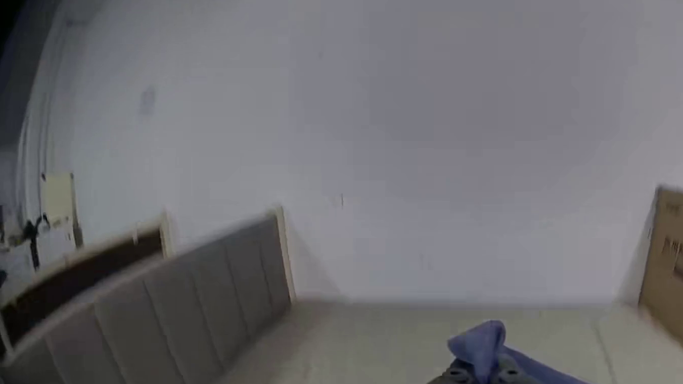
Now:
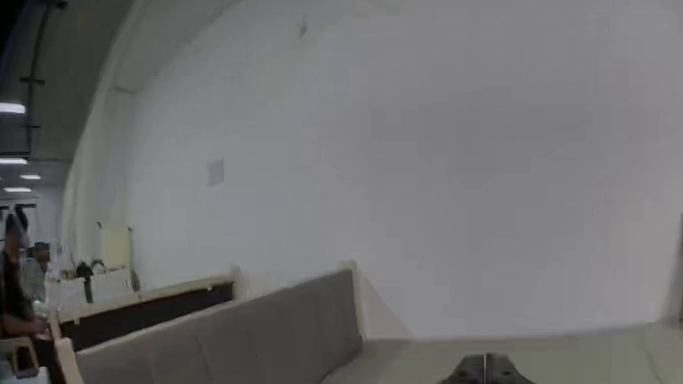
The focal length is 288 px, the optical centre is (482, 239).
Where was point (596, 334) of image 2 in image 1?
[546, 309]
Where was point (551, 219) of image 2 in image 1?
[509, 175]
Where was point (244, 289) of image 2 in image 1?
[172, 237]
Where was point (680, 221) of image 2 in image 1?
[653, 195]
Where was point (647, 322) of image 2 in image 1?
[602, 301]
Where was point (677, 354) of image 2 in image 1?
[634, 346]
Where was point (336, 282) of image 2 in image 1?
[262, 232]
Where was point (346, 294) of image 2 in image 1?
[272, 246]
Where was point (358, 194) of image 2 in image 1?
[289, 130]
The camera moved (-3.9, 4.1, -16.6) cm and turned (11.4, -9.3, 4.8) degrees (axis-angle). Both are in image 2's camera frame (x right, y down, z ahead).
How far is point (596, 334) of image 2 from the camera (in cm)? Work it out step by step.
Same point in image 1: (546, 309)
Lens distortion: too large to triangulate
Depth ≈ 111.0 cm
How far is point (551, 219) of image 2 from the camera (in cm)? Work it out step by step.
Same point in image 1: (509, 175)
Lens distortion: small
With the camera's turn undone = (509, 175) rotated by (-11.4, 9.3, -4.8) degrees = (553, 228)
Shift in y = 228 − 219 = 9 px, too small to triangulate
Depth ≈ 115.4 cm
